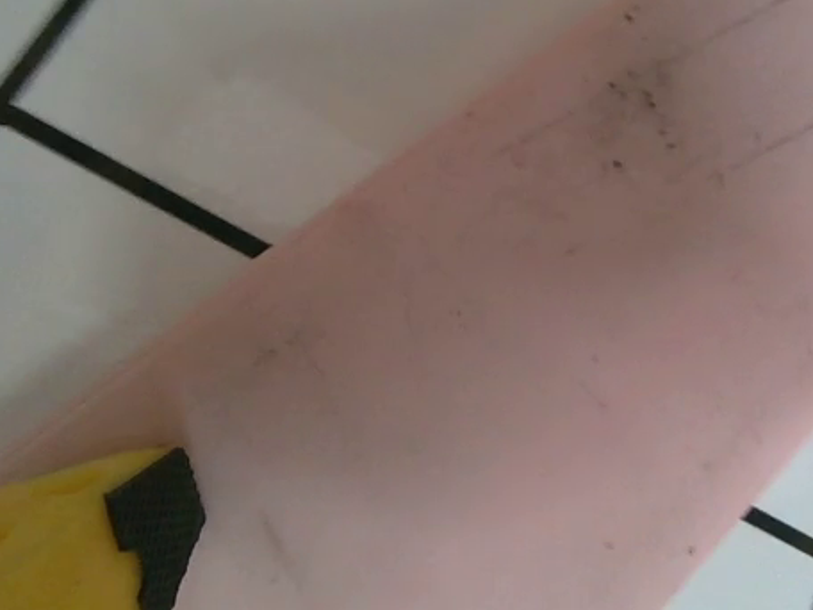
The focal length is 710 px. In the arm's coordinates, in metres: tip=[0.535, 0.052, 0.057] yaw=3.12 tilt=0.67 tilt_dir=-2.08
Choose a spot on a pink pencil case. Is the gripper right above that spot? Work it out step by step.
Pink pencil case: at (548, 332)
Where the gripper would land: (477, 458)
Error right in the image ~ 0.011 m
Error up in the image ~ 0.020 m
Image right, in the arm's axes = (cos(yaw), sin(yaw)) = (cos(3.12), sin(3.12)) = (-1.000, 0.022)
Image up, in the arm's axes = (-sin(yaw), cos(yaw)) = (-0.022, -1.000)
Move = error right * image right + error up * image up = 0.011 * (-1.000, 0.022) + 0.020 * (-0.022, -1.000) = (-0.011, -0.020) m
New position = tip + move = (0.535, 0.052) + (-0.011, -0.020) = (0.524, 0.032) m
Distance to move = sqrt((-0.011)**2 + (-0.020)**2) = 0.023 m
Lined up (within 0.02 m)? 0.023 >= 0.02, so no
